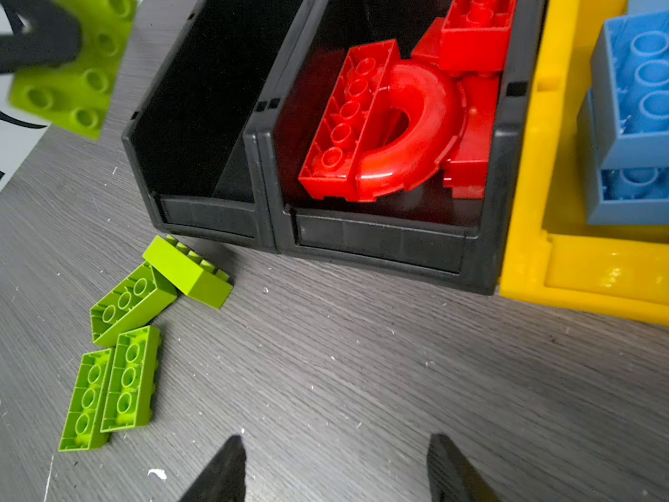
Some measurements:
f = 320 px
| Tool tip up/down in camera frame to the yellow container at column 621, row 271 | Up |
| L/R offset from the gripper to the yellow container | Right: 4.1 inches |
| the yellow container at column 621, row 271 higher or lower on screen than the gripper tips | Higher |
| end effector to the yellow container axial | 1.6 inches |
